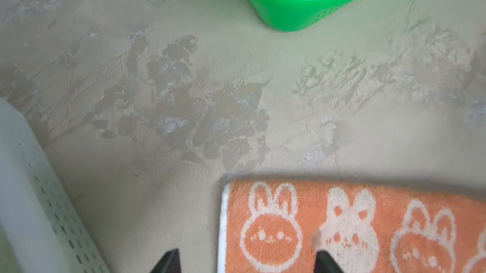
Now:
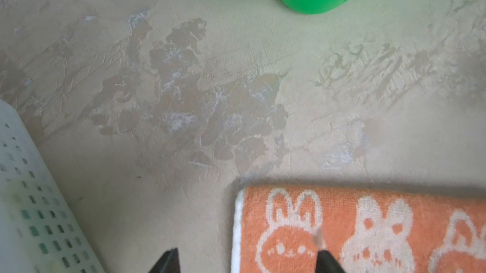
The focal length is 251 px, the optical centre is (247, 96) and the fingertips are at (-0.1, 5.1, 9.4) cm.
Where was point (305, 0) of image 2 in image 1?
[281, 20]
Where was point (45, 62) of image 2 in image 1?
[51, 74]
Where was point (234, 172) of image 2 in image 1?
[222, 169]
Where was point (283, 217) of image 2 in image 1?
[263, 206]
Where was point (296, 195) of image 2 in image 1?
[275, 187]
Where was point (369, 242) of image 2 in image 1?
[339, 227]
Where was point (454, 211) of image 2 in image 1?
[412, 200]
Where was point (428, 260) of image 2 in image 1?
[390, 241]
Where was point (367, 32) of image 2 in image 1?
[337, 46]
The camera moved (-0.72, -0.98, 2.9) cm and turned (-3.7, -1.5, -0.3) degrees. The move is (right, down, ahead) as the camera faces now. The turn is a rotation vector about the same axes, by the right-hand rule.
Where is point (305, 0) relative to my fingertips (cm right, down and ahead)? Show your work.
Same point in image 1: (281, 20)
Lens distortion: small
With the camera's turn undone = (281, 20) rotated by (3.7, 1.5, 0.3) degrees = (289, 2)
Parallax in x = 289 - 305 = -16 px
Pixels from centre = 289 - 247 = 42 px
Depth = (focal length * move right - pixels from centre * move ahead) / parallax = (251 * (-0.72) - 42 * 2.9) / (-16) = (-180.72 - 121.8) / (-16) = -302.52 / (-16) = 18.9 cm
Right of the camera: about 4.4 cm
Down from the camera: about -6.8 cm
Offset = (right, down, depth) - fingertips = (4.4, -6.8, 18.9) - (-0.1, 5.1, 9.4) = (4.5, -11.9, 9.5) cm
Between the fingers? no
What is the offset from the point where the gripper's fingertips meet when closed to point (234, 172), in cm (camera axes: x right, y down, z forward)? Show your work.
Same point in image 1: (222, 169)
Lens distortion: small
With the camera's turn undone = (222, 169) rotated by (3.7, 1.5, 0.3) degrees = (229, 151)
Parallax in y = 151 - 172 = -21 px
Pixels from centre = 151 - 96 = 55 px
Depth = (focal length * move down - pixels from centre * move ahead) / parallax = (251 * (-0.98) - 55 * 2.9) / (-21) = (-245.98 - 159.5) / (-21) = -405.48 / (-21) = 19.3 cm
Right of the camera: about -1.0 cm
Down from the camera: about 5.5 cm
Offset = (right, down, depth) - fingertips = (-1.0, 5.5, 19.3) - (-0.1, 5.1, 9.4) = (-0.9, 0.4, 9.9) cm
Between the fingers? no
